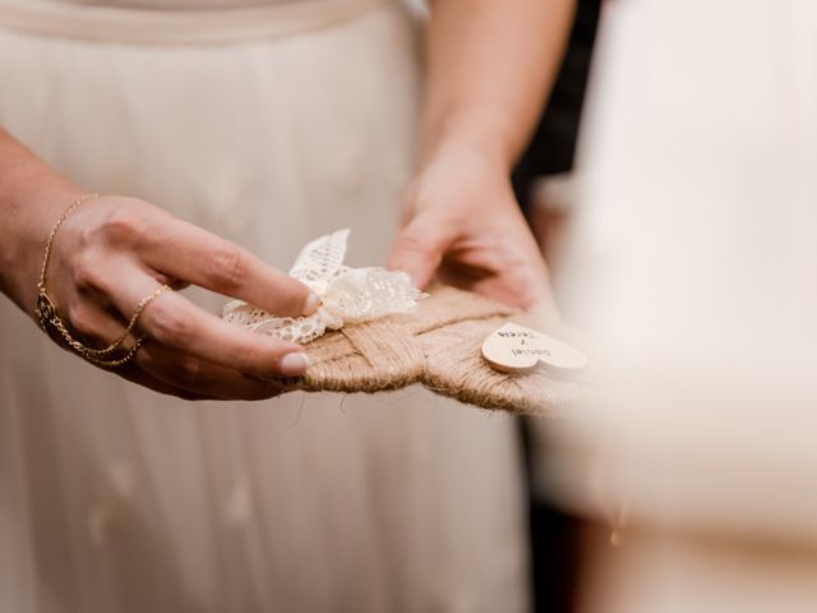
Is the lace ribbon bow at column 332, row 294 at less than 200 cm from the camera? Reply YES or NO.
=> YES
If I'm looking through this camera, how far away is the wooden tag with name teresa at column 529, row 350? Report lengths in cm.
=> The camera is 65.3 cm from the wooden tag with name teresa at column 529, row 350.
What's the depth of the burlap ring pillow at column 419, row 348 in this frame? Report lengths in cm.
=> Around 65.8 cm.
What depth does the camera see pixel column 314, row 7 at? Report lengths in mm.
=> I'd say 783 mm.
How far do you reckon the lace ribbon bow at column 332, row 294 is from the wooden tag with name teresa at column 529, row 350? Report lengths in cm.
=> approx 9.8 cm
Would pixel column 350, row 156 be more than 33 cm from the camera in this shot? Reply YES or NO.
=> YES
